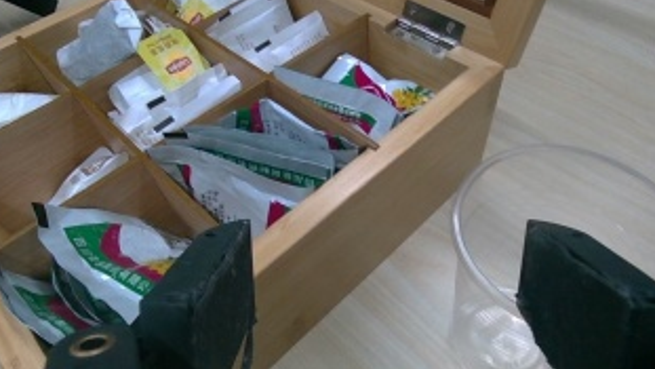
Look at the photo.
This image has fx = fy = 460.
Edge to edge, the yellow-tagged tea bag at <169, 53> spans 26 mm.
